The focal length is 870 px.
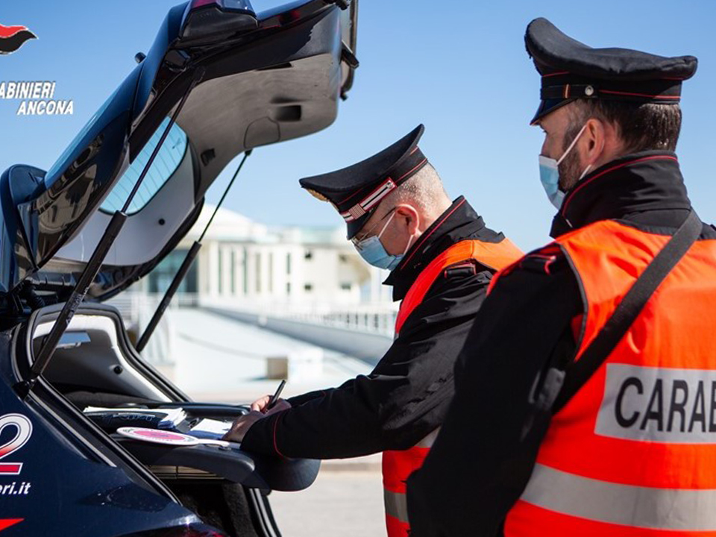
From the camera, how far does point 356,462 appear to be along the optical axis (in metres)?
8.88

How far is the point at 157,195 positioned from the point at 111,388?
0.75 metres

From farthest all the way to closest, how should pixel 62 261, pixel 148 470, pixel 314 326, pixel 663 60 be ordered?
pixel 314 326 > pixel 62 261 > pixel 148 470 > pixel 663 60

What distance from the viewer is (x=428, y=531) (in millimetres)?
1653

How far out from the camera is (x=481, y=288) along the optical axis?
2.41 m

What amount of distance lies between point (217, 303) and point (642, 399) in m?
56.6

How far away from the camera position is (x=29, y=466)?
6.71ft

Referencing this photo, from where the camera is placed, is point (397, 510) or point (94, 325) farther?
point (94, 325)

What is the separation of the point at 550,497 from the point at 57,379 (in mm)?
2216

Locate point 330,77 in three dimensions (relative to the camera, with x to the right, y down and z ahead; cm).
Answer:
(-9, -61, 278)

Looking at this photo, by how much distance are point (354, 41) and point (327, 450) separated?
138cm

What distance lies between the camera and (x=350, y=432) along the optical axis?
7.49 feet

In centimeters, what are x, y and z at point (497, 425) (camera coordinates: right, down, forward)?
(25, 28, 155)

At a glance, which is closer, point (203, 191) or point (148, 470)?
point (148, 470)

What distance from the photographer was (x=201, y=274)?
77.6 meters

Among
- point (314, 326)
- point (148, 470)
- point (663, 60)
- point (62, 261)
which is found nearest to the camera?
point (663, 60)

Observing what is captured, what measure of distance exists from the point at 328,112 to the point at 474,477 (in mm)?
1862

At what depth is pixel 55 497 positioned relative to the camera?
202 centimetres

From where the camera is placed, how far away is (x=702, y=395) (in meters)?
1.56

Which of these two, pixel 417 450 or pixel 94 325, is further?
pixel 94 325

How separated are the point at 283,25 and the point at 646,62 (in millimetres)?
983

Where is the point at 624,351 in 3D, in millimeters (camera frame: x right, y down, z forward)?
(471, 147, 1522)

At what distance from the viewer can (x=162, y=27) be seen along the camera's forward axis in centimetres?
225
